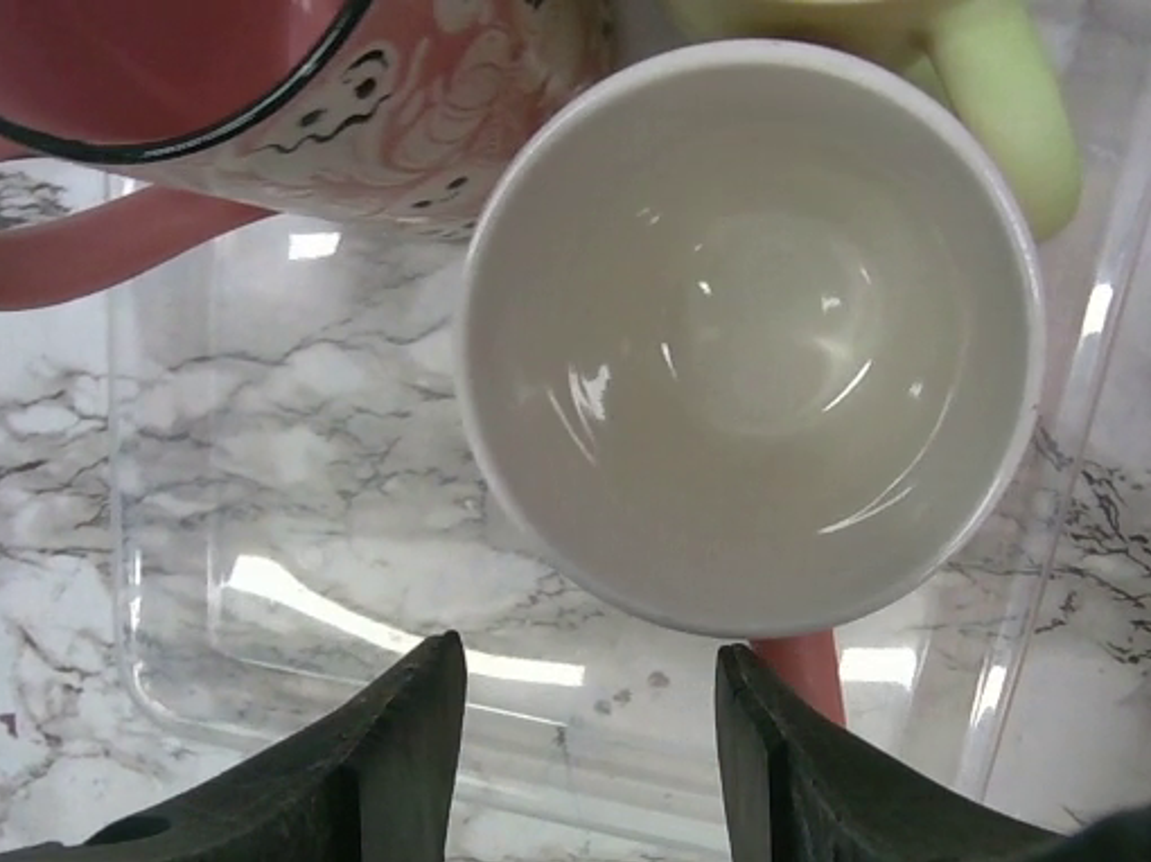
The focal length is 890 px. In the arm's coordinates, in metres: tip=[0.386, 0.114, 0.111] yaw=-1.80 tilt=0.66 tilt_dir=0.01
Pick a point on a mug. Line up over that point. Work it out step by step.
Mug: pixel (350, 111)
Where the gripper would land: (664, 540)
Gap right in the image: about -0.027 m
Gap up in the image: about 0.084 m
Image right, in the arm's axes = (cos(yaw), sin(yaw)) = (cos(-1.80), sin(-1.80)) = (-0.227, -0.974)
Image up, in the arm's axes = (-sin(yaw), cos(yaw)) = (0.974, -0.227)
Move = gap right * image right + gap up * image up = -0.027 * (-0.227, -0.974) + 0.084 * (0.974, -0.227) = (0.088, 0.007) m
New position = tip + move = (0.386, 0.114) + (0.088, 0.007) = (0.474, 0.121) m
Length of the move = sqrt(0.088^2 + 0.007^2) = 0.088 m
Lined up before moving (within 0.02 m)? 0.088 >= 0.02, so no
